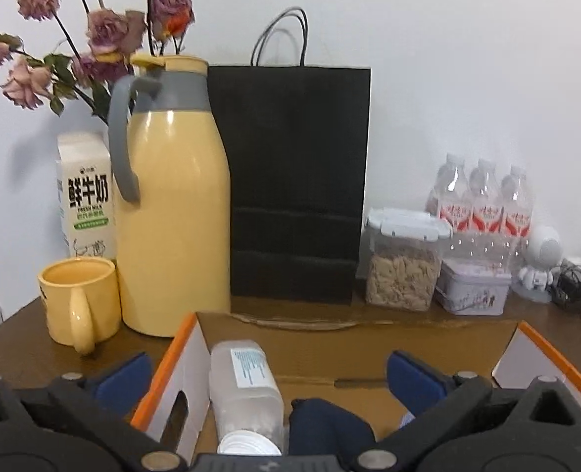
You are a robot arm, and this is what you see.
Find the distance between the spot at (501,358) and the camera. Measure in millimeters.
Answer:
Around 329mm.
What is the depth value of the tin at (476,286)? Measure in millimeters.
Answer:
Estimated at 487mm.
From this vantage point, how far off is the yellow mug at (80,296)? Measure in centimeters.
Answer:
Somewhere near 32.4cm.
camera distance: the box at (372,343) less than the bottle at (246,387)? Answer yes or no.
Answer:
No.
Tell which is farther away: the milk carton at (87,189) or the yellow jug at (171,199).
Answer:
the milk carton
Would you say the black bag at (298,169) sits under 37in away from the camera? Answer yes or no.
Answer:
Yes.
